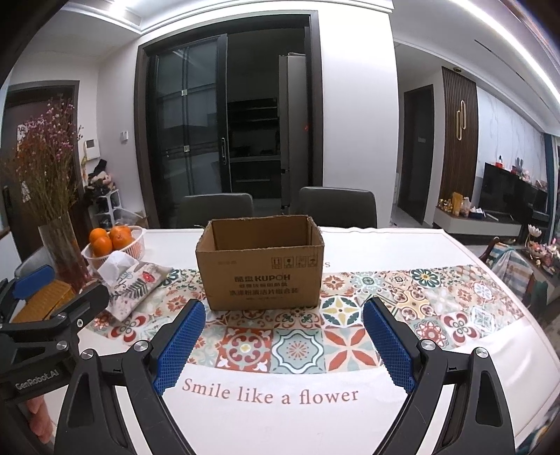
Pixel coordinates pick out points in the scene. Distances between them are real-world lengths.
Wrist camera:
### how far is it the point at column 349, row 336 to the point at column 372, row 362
2.8 inches

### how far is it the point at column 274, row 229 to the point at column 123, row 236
18.8 inches

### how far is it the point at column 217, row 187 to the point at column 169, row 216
23.3 inches

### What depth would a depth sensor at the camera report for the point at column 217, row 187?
67.6 inches

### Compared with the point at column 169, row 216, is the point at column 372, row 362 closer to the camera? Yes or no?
yes

